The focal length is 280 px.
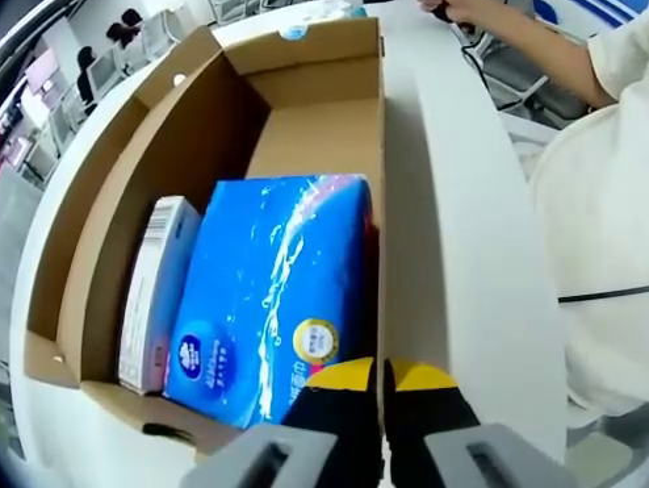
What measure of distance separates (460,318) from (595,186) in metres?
0.168

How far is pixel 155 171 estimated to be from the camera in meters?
0.166

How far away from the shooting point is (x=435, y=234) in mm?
181

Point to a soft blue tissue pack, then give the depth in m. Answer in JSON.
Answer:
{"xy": [276, 295], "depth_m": 0.121}

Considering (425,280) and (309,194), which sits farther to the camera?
(425,280)

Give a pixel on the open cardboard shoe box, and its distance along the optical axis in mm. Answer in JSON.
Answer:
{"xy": [217, 116], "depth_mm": 224}

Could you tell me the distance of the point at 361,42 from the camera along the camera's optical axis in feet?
0.648

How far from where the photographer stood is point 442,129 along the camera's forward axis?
223 mm

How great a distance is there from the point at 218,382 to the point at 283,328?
0.138ft

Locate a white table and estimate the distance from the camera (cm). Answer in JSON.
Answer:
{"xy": [473, 249], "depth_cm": 17.0}

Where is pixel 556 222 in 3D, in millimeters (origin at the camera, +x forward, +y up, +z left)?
(170, 17, -189)

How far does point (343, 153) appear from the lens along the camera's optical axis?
22.6 cm

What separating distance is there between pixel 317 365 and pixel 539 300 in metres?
0.150

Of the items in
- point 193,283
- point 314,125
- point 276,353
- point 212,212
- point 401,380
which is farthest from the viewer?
point 314,125

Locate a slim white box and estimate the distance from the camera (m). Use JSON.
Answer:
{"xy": [151, 295], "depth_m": 0.132}

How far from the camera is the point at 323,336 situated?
11.0 centimetres

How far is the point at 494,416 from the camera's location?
0.119m

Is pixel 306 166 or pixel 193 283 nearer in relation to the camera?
pixel 193 283

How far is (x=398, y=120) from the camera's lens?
23.9 centimetres

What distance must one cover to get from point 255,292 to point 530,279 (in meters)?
0.172

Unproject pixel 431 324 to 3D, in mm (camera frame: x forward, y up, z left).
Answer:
(156, -50, -64)
